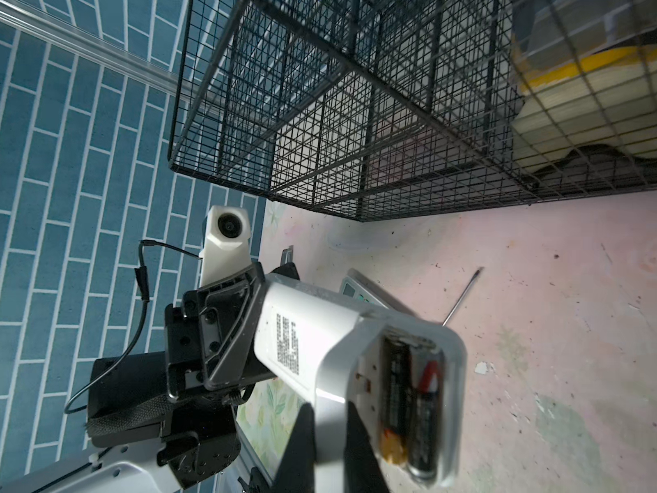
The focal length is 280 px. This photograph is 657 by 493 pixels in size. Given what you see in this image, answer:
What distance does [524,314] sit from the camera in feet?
0.748

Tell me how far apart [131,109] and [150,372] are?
0.622 metres

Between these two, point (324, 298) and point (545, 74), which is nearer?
point (324, 298)

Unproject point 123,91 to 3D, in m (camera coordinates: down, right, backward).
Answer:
(-0.312, -0.444, -0.609)

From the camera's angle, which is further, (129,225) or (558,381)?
(129,225)

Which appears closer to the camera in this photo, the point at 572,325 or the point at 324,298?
the point at 324,298

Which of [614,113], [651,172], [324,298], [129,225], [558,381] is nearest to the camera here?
[324,298]

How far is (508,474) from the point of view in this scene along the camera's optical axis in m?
0.217

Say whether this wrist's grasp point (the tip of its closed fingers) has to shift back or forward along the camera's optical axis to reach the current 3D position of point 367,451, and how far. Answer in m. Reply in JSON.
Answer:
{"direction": "back", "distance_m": 0.023}

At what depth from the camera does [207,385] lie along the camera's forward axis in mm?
169

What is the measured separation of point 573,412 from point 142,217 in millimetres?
749

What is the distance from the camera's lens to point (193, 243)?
68.0 centimetres

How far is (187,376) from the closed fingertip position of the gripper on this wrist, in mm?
126

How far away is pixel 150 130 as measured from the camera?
0.636 metres

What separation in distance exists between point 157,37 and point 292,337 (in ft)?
2.166

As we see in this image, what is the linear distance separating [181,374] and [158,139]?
63.2 centimetres

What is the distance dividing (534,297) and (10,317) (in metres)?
0.804

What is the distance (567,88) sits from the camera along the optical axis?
0.171 meters

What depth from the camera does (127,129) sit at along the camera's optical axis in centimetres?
61.1

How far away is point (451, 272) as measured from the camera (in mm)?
285

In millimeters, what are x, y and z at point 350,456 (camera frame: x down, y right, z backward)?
(50, 6, -68)

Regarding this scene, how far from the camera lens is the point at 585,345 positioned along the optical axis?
0.196 m

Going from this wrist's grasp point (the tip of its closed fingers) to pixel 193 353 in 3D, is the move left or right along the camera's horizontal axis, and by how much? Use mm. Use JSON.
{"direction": "left", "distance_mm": 87}

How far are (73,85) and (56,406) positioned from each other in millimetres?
599

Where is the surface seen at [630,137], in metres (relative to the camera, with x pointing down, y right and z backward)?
(-0.059, 0.172, -0.163)

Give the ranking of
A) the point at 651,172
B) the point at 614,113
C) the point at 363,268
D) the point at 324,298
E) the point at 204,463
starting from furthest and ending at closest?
1. the point at 363,268
2. the point at 204,463
3. the point at 651,172
4. the point at 614,113
5. the point at 324,298

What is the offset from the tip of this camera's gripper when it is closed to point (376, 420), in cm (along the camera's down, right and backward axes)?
(0.3, 1.9, -0.4)
